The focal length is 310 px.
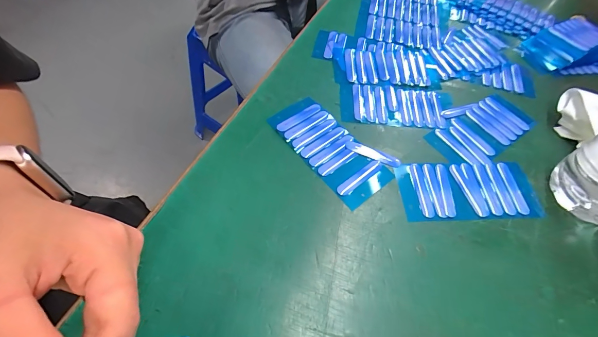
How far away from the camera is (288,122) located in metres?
0.291

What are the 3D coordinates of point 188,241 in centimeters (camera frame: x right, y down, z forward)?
(-8.0, 5.3, 22.1)

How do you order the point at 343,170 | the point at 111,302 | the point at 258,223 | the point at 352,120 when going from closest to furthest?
the point at 111,302
the point at 258,223
the point at 343,170
the point at 352,120

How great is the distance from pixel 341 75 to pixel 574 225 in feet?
0.825

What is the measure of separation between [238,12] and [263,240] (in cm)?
57.4

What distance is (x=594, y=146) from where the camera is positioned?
245 millimetres

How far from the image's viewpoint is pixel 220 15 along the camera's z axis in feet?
2.192

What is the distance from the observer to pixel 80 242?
13.7cm

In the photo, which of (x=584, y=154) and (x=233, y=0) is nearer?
(x=584, y=154)

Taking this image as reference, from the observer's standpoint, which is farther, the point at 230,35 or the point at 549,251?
the point at 230,35

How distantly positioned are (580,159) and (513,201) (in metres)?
0.061

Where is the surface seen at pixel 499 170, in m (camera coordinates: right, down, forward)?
(0.186, 0.002, 0.283)

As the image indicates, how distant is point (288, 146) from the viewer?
0.916ft

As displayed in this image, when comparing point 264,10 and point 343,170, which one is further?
point 264,10

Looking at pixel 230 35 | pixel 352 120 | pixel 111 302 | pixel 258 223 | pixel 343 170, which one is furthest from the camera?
pixel 230 35

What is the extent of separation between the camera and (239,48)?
62.1cm

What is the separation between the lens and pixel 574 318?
0.709ft

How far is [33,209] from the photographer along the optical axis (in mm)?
149

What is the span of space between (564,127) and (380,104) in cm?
18.5

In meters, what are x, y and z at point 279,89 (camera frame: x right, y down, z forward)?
(-0.021, -0.082, 0.319)

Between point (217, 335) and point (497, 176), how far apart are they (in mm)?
268

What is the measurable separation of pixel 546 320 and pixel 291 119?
25.0 centimetres

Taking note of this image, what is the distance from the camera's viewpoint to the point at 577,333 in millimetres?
211
